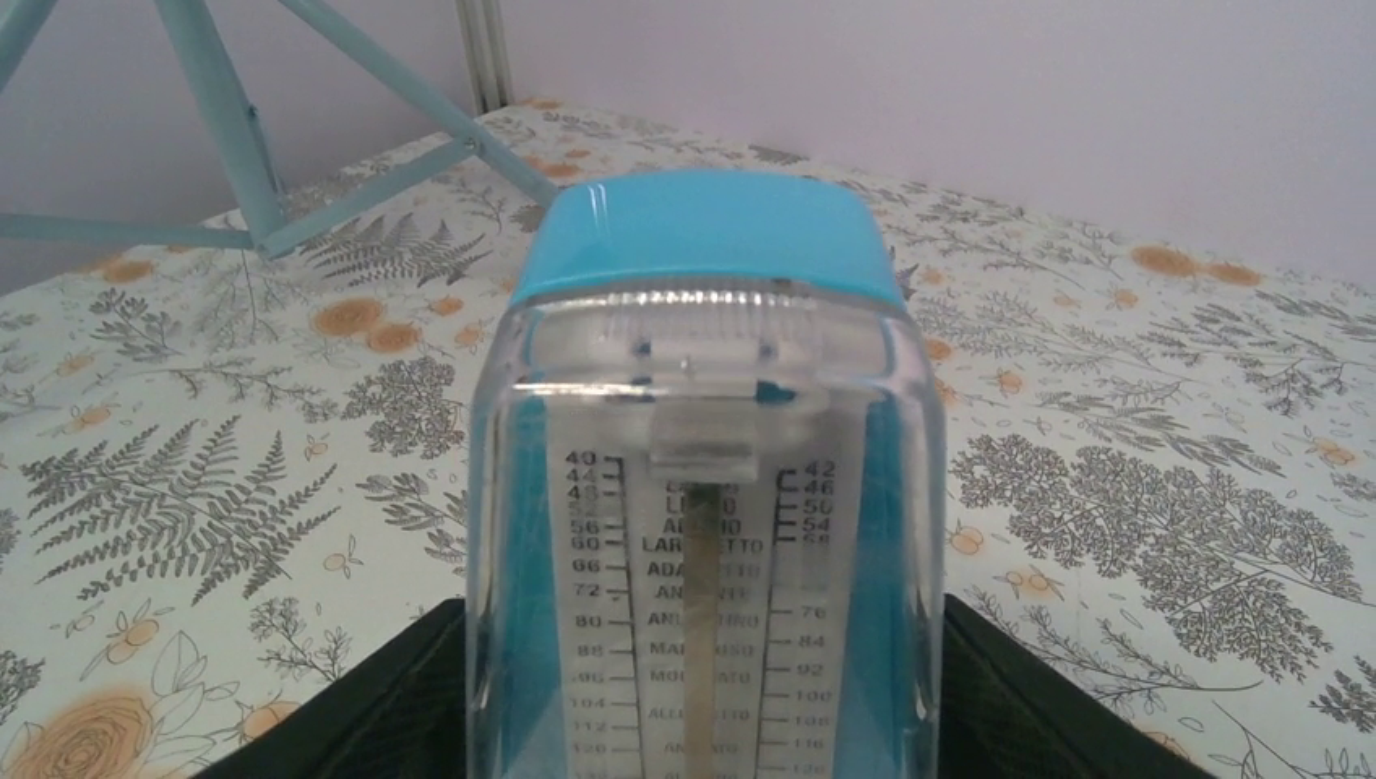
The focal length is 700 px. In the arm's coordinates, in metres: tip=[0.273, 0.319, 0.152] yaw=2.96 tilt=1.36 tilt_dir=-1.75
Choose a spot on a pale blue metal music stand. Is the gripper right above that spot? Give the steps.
Pale blue metal music stand: at (275, 236)
Spot straight below the gripper: (705, 643)
Offset right in the image ≈ -0.245 m
Offset up in the image ≈ 0.302 m
Image right, in the arm's axes = (cos(yaw), sin(yaw)) = (cos(2.96), sin(2.96)) = (-0.984, 0.181)
Image up, in the arm's axes = (-sin(yaw), cos(yaw)) = (-0.181, -0.984)
Move = offset right × image right + offset up × image up = -0.245 × (-0.984, 0.181) + 0.302 × (-0.181, -0.984) = (0.186, -0.342) m
Goal = tip + move = (0.273, 0.319) + (0.186, -0.342) = (0.459, -0.023) m
Length of the move = √(0.186² + (-0.342)²) = 0.389 m
Lined up (within 0.02 m)? 0.389 ≥ 0.02, so no
